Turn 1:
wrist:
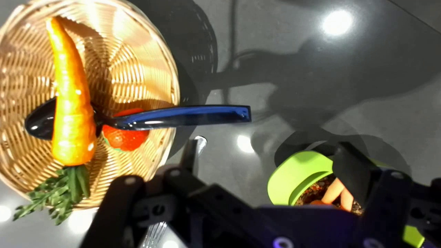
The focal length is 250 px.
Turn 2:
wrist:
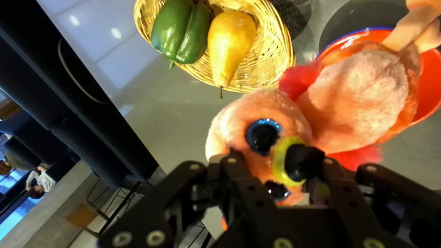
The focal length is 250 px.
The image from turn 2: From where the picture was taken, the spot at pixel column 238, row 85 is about 39.6 centimetres away.
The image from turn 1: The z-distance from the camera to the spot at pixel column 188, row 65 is 34.5 centimetres.
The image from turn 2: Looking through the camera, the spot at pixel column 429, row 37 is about 17.9 centimetres away.
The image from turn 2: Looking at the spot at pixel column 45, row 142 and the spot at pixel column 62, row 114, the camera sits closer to the spot at pixel column 62, row 114.
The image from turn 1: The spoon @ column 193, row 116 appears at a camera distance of 21.8 centimetres.
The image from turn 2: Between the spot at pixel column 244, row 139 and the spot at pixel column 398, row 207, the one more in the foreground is the spot at pixel column 398, row 207.
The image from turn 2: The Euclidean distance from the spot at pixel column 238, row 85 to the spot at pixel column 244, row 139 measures 26.1 centimetres.
